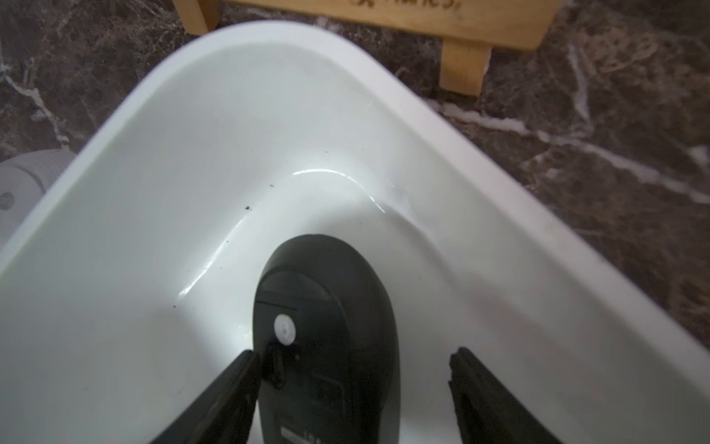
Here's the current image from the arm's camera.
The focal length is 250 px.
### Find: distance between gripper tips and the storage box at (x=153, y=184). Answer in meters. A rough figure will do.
The fingertips are 0.10m from the storage box at (x=153, y=184).

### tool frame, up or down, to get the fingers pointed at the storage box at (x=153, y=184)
In the gripper's frame, pointing straight at the storage box at (x=153, y=184) requires the gripper to move up.

